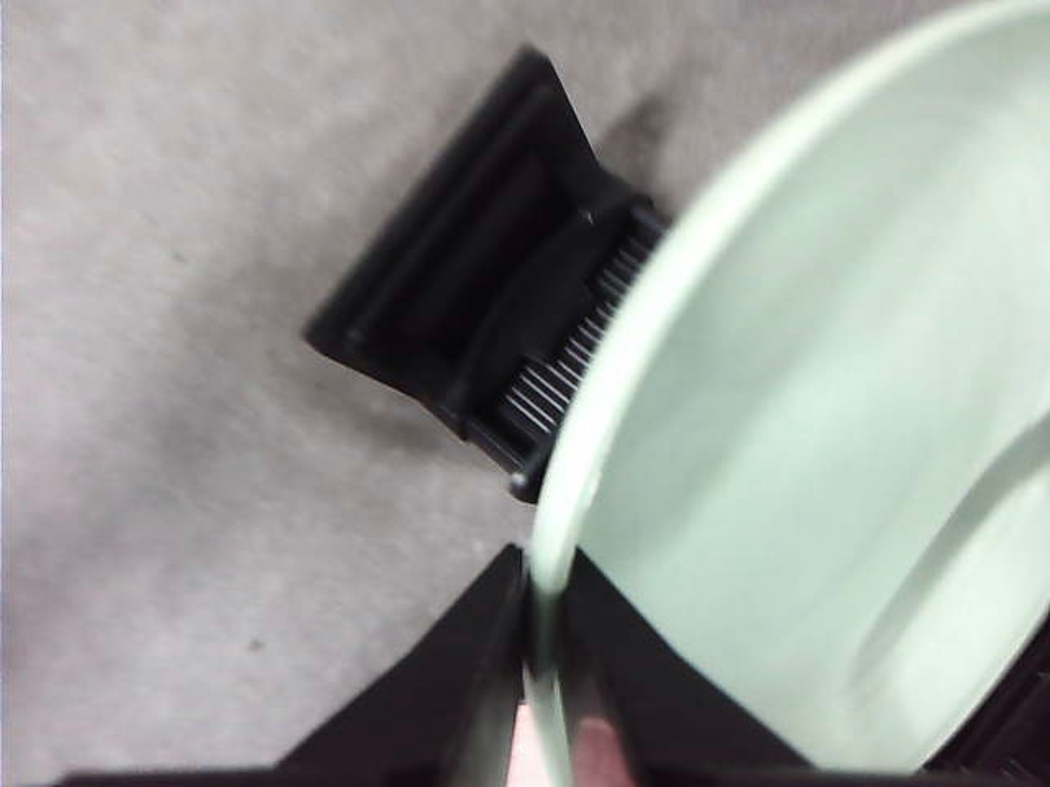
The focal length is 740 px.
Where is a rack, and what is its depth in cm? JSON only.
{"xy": [478, 313], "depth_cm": 26.5}
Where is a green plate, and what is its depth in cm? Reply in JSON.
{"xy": [804, 494], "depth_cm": 16.9}
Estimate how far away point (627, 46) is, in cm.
30.4
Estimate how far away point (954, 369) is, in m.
0.181
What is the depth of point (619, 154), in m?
0.297
